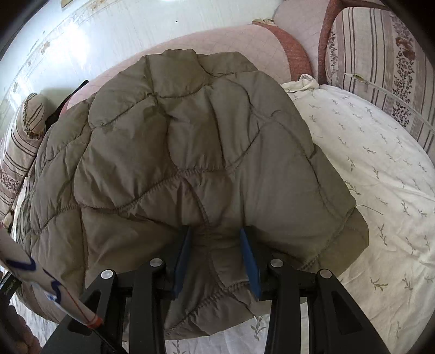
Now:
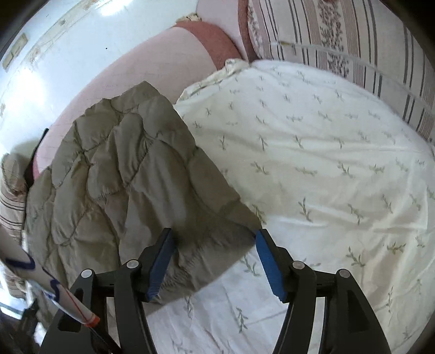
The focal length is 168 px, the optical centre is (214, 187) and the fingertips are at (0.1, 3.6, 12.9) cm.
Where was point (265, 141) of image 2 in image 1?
[353, 163]
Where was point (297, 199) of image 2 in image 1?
[377, 223]
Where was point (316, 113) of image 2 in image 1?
[384, 152]
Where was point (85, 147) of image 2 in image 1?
[158, 92]
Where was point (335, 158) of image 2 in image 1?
[399, 196]
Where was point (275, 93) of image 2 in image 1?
[351, 121]
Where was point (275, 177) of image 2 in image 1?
[364, 199]
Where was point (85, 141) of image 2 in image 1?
[162, 84]
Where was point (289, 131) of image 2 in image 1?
[366, 160]
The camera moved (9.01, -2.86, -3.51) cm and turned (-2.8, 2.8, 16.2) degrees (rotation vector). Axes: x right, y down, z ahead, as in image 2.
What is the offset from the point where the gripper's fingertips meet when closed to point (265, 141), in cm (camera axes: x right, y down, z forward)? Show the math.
Same point in image 1: (353, 163)
Lens distortion: too large to triangulate
Depth by eye ≈ 20.5 cm
Right of the camera ≈ 6.6 cm
Down from the camera ≈ -5.9 cm
From the fingertips = (right, down, depth) - fingertips = (6.6, -5.9, 20.5) - (0.1, 3.6, 12.9) = (6.5, -9.5, 7.6) cm
Would closing now pinch that exact spot? no
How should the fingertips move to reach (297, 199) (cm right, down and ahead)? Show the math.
Same point in image 1: (377, 223)
Lens distortion: too large to triangulate
Depth by eye ≈ 15.5 cm
Right of the camera ≈ 8.4 cm
Down from the camera ≈ 1.2 cm
From the fingertips = (right, down, depth) - fingertips = (8.4, 1.2, 15.5) - (0.1, 3.6, 12.9) = (8.3, -2.4, 2.6) cm
Would closing now pinch that exact spot? no
